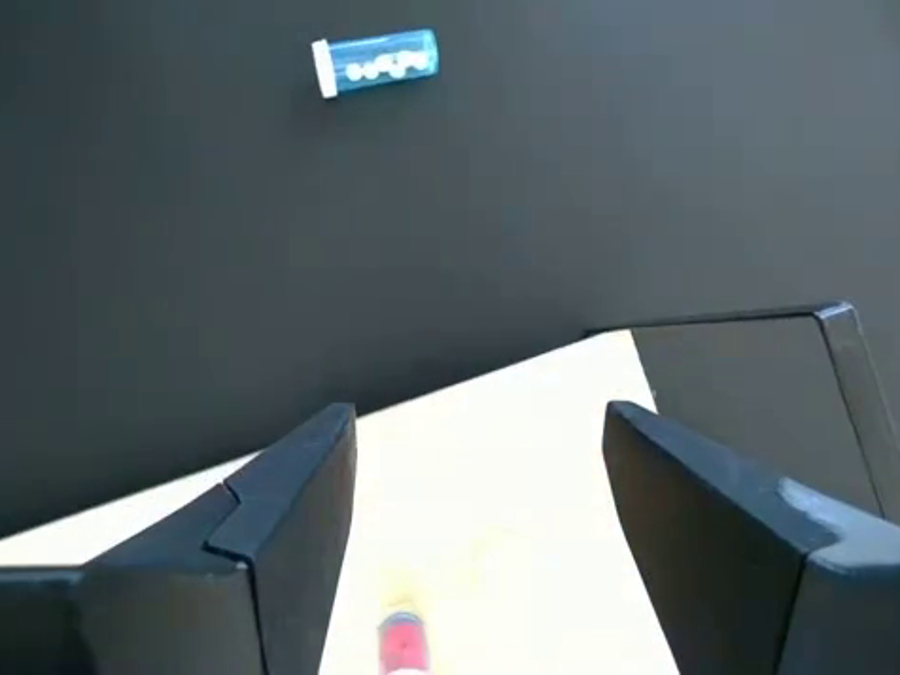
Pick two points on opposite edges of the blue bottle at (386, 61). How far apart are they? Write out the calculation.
Real size ≈ 6.2 cm
Edge pixels: (316, 69), (437, 57)
Apparent size = √((437 − 316)² + (69 − 57)²) = 122 px
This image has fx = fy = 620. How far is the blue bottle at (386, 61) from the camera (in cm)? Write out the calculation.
Distance = focal length × real size ÷ apparent size = 620 × 6.2 ÷ 122 = 31.5 cm
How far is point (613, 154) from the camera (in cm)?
34.1
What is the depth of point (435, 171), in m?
0.332
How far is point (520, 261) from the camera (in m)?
0.333
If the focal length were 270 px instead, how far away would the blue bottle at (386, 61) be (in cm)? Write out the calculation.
Distance = focal length × real size ÷ apparent size = 270 × 6.2 ÷ 122 = 13.7 cm
